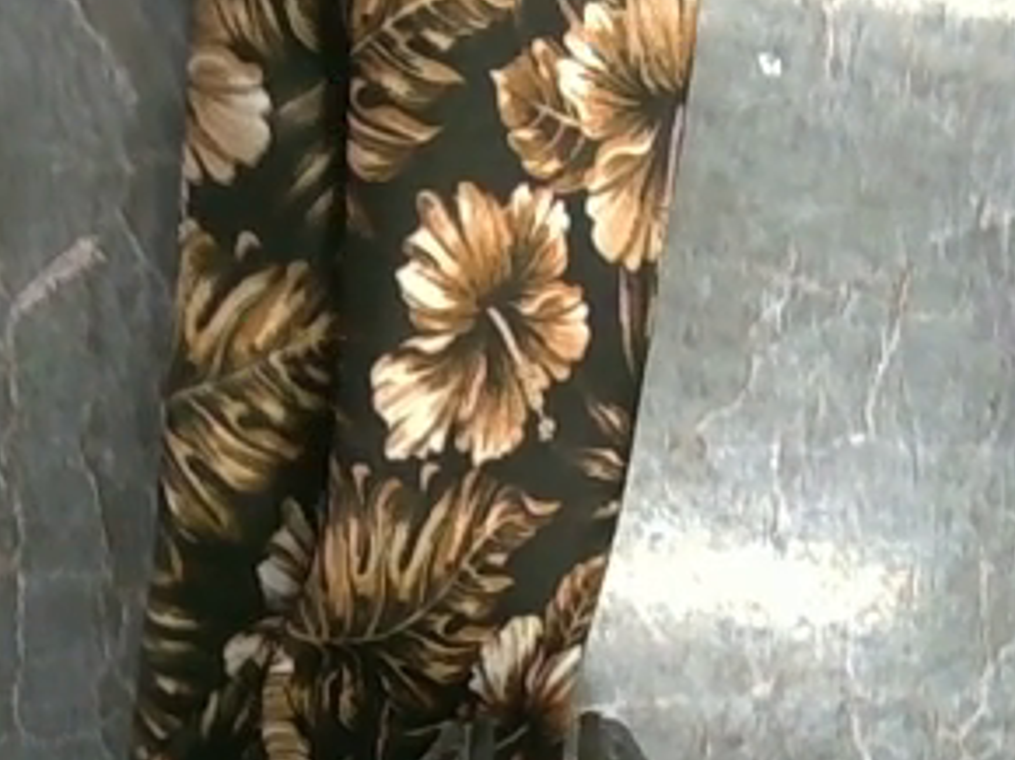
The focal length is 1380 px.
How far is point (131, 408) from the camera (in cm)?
13.7
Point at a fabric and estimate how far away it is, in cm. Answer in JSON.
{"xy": [432, 138], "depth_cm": 11.8}
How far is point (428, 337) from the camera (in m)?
0.123
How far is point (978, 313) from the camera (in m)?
0.148
